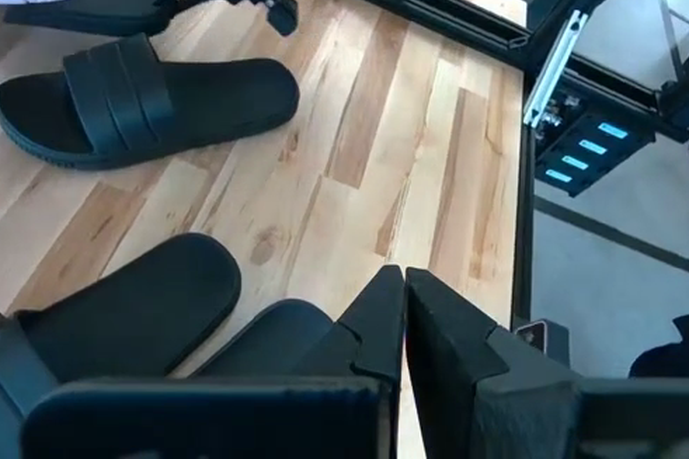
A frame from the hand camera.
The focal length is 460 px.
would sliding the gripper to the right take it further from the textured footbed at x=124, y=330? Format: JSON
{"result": true}

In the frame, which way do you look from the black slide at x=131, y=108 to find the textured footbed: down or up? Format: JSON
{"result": "down"}

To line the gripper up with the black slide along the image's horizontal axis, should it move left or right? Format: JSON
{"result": "left"}

